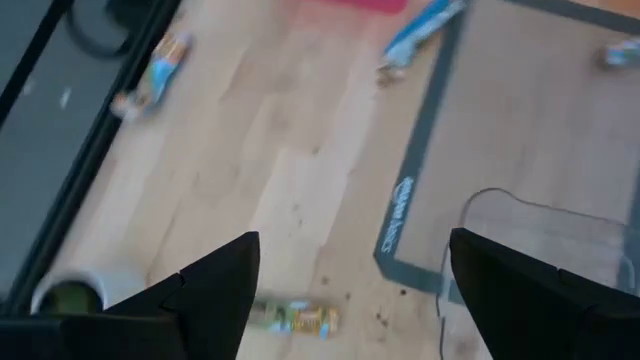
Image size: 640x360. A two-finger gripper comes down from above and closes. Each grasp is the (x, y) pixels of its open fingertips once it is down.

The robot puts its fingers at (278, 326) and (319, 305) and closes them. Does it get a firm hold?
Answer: No

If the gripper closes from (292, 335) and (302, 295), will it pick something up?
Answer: Yes

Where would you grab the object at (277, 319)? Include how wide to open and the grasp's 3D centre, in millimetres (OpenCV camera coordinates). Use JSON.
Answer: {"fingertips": [[293, 338], [302, 292]], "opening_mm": 50, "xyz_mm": [-27, 148, 363]}

